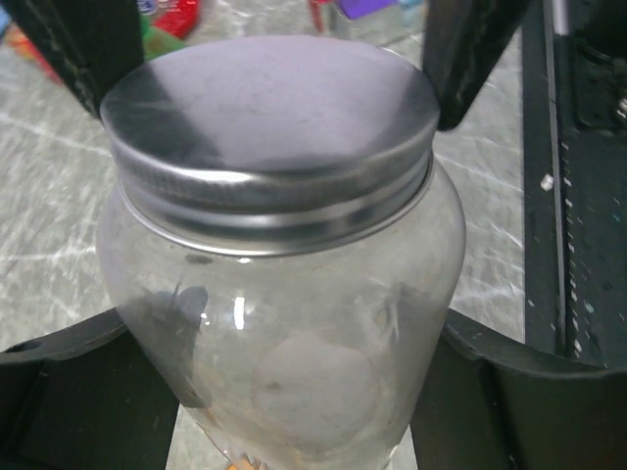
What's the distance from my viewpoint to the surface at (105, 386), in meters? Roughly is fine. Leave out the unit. 0.08
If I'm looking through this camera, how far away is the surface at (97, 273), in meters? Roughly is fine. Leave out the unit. 0.38
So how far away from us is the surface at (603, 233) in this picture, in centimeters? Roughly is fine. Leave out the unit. 32
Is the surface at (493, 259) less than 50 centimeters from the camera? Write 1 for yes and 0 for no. 1
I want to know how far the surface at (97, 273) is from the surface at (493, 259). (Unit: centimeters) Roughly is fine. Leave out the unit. 38
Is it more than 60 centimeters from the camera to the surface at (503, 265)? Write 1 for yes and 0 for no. 0
